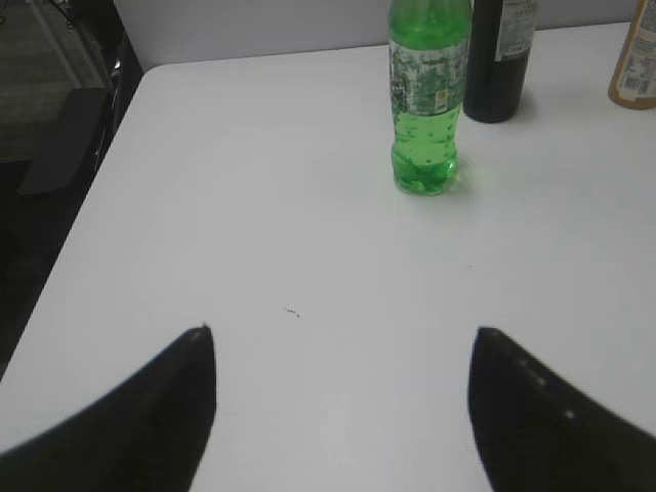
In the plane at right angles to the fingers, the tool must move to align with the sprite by 72mm right and 33mm up.
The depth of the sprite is 385mm.
